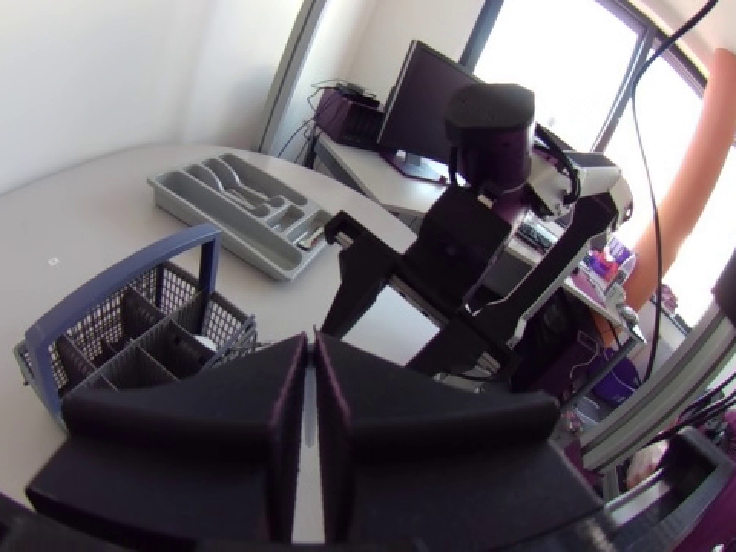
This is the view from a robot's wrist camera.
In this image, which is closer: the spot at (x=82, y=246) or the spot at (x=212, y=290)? the spot at (x=212, y=290)
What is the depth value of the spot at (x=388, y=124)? about 125.7 cm
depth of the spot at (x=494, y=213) about 18.1 cm
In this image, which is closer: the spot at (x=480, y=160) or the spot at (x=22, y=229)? the spot at (x=480, y=160)
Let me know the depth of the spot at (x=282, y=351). about 8.2 cm
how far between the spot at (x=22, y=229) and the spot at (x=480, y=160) about 69.0 cm
